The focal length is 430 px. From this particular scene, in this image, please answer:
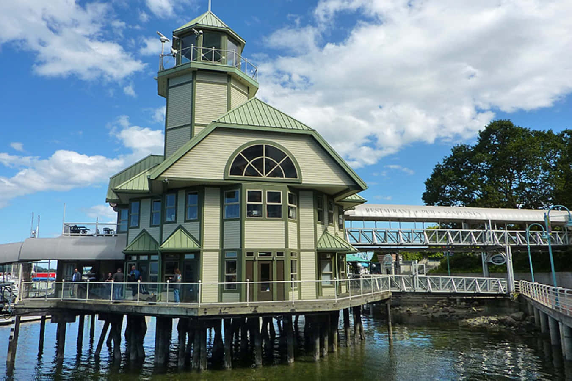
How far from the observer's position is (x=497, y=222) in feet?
123

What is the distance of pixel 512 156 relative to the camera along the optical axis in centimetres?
5106

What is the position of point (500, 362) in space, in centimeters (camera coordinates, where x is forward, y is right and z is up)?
(2083, 1044, -837)

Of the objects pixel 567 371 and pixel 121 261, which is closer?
pixel 567 371

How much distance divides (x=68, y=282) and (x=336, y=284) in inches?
513

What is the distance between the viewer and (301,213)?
22188mm

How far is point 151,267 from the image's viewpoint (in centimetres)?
2302

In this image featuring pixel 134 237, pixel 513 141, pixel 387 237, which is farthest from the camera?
pixel 513 141

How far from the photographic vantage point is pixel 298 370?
18859 millimetres

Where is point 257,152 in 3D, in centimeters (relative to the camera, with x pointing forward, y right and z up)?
(2130, -141, 189)

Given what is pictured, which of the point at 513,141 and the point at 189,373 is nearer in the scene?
the point at 189,373

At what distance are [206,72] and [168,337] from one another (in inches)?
570

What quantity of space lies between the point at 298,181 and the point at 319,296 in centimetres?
595

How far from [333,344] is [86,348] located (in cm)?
1617

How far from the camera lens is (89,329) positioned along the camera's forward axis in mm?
37844

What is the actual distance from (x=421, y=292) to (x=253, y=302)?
16842 millimetres

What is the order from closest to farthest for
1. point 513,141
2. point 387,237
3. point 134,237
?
point 134,237
point 387,237
point 513,141

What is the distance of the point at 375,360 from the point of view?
21141 mm

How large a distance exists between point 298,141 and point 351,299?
27.3 ft

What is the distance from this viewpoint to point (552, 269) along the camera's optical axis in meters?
26.7

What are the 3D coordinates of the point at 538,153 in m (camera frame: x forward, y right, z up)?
(49.66, 29.33, 4.35)

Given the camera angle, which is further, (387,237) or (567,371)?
(387,237)

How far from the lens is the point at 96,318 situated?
49.3 metres
